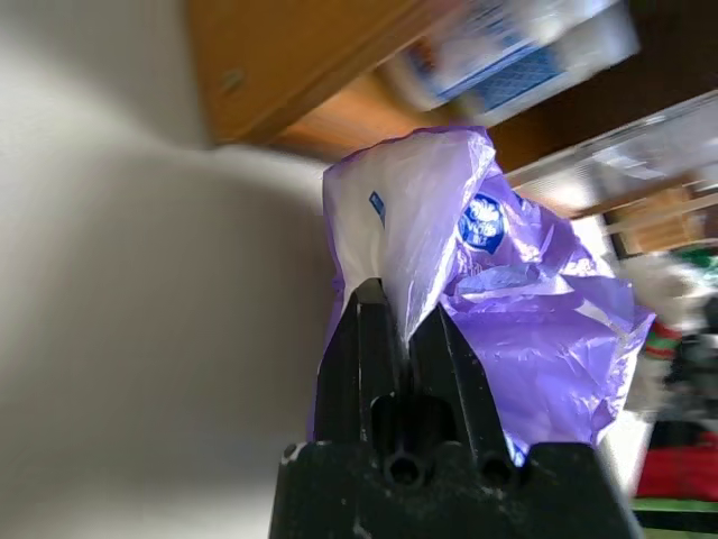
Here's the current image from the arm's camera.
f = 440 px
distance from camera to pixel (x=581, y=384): 120mm
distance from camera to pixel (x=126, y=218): 135mm
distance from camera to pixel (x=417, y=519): 54mm
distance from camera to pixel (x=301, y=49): 136mm
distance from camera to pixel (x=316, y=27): 131mm
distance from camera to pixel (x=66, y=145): 127mm
